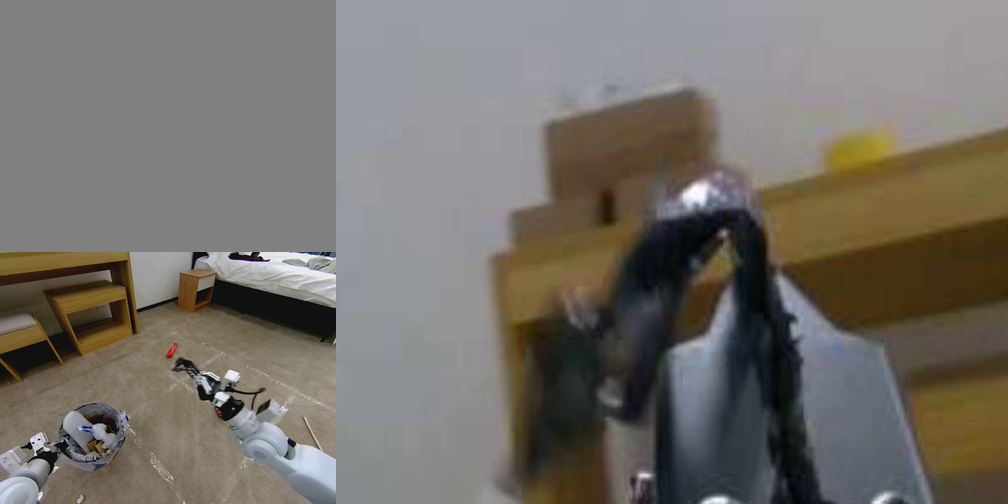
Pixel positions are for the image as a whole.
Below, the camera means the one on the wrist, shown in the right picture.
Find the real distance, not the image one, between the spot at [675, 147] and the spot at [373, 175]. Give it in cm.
113.3cm.
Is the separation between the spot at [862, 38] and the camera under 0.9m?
No.
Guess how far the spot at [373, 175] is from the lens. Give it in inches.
84.4in.
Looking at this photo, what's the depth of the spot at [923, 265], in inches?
62.1in.
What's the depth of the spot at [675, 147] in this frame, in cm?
131.8cm.
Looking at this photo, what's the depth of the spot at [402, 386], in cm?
213.3cm.
